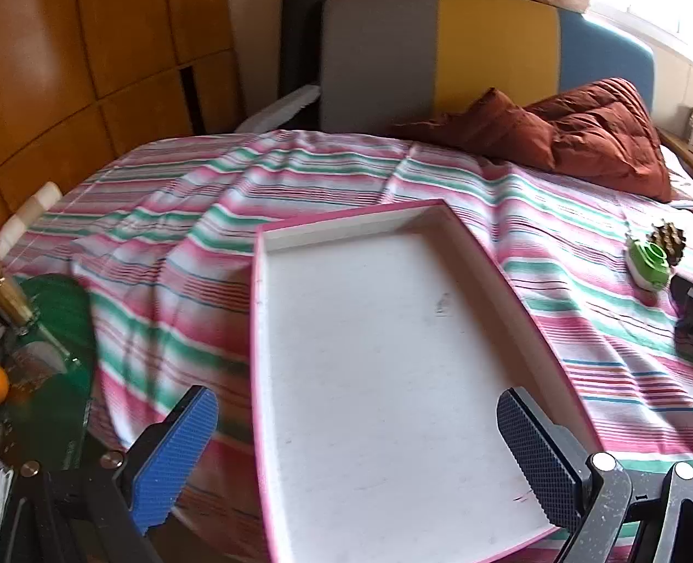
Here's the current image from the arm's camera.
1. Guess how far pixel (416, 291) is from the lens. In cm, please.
about 27.3 centimetres
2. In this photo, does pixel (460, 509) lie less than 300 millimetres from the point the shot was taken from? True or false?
true
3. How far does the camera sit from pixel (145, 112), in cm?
about 84.4 centimetres
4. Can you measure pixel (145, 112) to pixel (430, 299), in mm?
about 1080 millimetres
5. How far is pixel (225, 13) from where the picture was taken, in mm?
about 1023 millimetres
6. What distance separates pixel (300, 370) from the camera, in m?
about 0.227 metres
